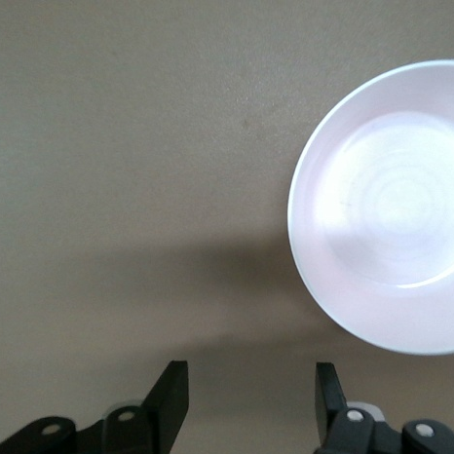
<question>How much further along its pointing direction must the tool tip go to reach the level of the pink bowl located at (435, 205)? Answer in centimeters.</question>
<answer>3.1 cm more.</answer>
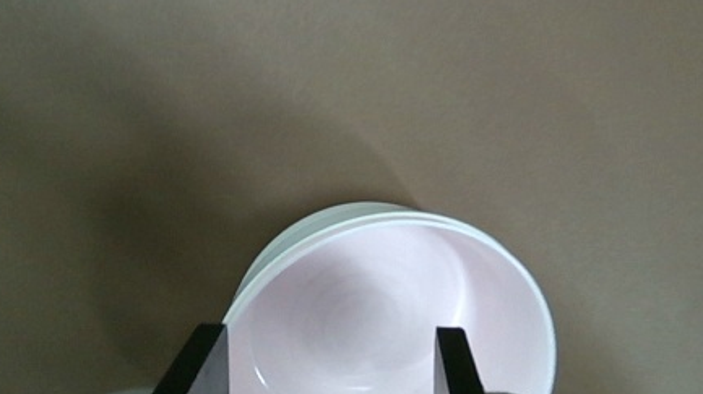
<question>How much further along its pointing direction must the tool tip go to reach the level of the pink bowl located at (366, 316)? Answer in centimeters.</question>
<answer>7.7 cm more.</answer>
